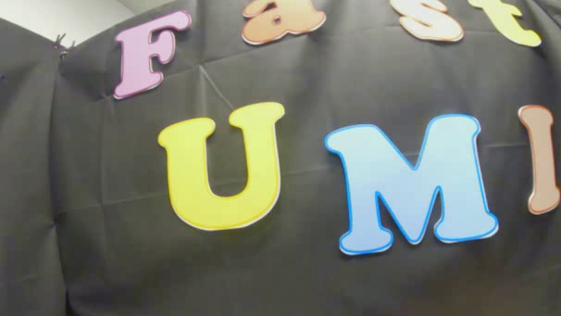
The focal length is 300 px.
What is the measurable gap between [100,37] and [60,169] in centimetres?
68.2

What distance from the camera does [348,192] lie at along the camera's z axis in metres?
0.676

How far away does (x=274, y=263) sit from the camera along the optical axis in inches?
26.54

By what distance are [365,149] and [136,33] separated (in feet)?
3.331

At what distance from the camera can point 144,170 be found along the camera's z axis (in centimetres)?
83.1

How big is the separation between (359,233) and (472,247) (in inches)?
11.86

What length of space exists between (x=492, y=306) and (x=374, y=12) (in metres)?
1.028

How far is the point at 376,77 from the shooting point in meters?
0.755

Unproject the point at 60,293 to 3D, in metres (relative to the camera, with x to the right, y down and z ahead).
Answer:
(-0.816, 0.509, 0.755)

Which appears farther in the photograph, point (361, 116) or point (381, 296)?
point (361, 116)

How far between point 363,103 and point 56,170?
1062 mm

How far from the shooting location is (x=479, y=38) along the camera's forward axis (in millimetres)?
747

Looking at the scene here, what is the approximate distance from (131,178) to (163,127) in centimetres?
20.3

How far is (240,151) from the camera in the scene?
785mm

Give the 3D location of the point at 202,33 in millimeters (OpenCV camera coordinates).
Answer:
(-262, -514, 946)

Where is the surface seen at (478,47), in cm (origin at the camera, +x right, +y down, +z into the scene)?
(62.6, -45.0, 74.2)

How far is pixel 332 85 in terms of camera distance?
0.771m

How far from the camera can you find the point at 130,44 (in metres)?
1.007

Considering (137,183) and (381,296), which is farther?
(137,183)

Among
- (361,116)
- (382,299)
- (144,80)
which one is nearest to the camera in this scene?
(382,299)

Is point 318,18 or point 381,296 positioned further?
point 318,18

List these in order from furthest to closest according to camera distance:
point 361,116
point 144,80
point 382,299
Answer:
point 144,80 > point 361,116 > point 382,299

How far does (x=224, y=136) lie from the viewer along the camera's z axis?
808 millimetres
